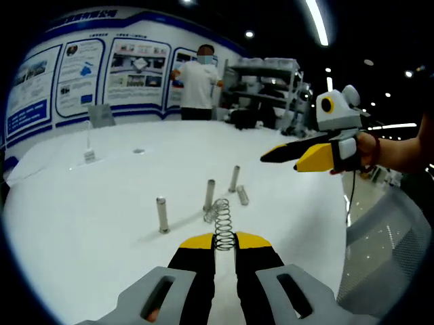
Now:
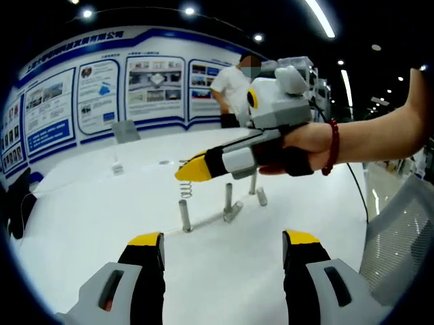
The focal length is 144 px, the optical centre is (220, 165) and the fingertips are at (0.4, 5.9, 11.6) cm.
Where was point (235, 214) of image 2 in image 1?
[215, 213]
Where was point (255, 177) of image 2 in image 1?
[237, 174]
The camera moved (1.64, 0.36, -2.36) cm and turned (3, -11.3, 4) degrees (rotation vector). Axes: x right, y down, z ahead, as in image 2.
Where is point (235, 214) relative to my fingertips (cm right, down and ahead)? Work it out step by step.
Same point in image 1: (215, 213)
Lens distortion: too large to triangulate
Depth ≈ 24.9 cm
Right of the camera ≈ 2.8 cm
Down from the camera ≈ 8.9 cm
From the fingertips = (right, down, depth) − fingertips = (2.8, 8.9, 24.9) − (0.4, 5.9, 11.6) = (2.4, 3.0, 13.3) cm
If I closed now, would that point be between the fingertips? no
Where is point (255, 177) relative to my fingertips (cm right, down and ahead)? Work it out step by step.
Same point in image 1: (237, 174)
Lens distortion: too large to triangulate
Depth ≈ 30.2 cm
Right of the camera ≈ 7.6 cm
Down from the camera ≈ 2.4 cm
From the fingertips = (right, down, depth) − fingertips = (7.6, 2.4, 30.2) − (0.4, 5.9, 11.6) = (7.2, -3.5, 18.6) cm
If I closed now, would that point be between the fingertips? no
